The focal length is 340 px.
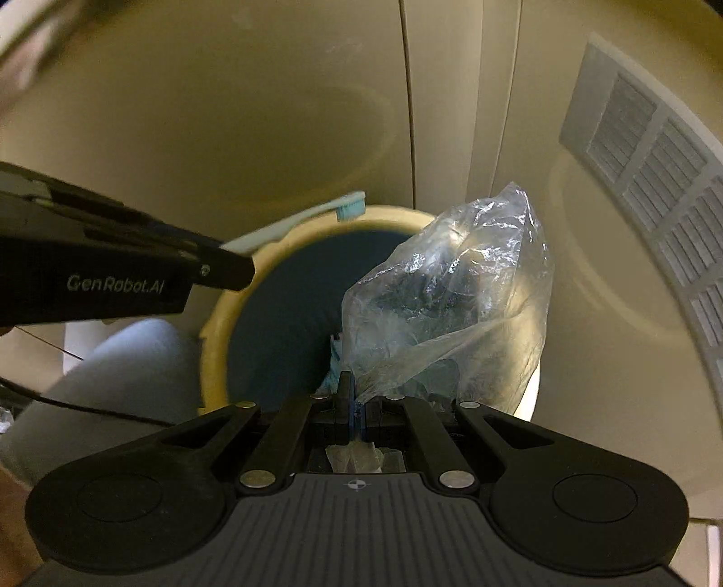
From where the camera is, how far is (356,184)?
0.326 metres

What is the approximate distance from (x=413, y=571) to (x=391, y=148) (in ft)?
1.045

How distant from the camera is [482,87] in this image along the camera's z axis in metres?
0.243

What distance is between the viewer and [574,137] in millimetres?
171

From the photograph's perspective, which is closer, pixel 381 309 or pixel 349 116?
pixel 381 309

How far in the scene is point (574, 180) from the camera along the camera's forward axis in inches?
7.58

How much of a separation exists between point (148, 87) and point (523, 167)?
0.297 metres

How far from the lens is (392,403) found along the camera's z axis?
0.098 metres

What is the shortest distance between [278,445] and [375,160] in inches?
11.42

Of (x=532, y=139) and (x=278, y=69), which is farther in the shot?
(x=532, y=139)

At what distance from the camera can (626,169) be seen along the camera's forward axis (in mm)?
139

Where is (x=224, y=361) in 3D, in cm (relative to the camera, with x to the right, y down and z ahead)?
(-11.6, 5.3, 27.2)

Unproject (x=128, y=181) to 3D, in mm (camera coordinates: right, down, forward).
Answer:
(-187, -97, 214)

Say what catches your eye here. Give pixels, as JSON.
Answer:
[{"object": "crumpled clear plastic bag", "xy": [452, 307]}, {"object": "toothbrush", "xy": [283, 227]}]

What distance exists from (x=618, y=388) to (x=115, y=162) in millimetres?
431

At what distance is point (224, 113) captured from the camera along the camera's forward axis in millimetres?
206

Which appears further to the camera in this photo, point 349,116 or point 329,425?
point 349,116

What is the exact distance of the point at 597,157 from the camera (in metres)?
0.160
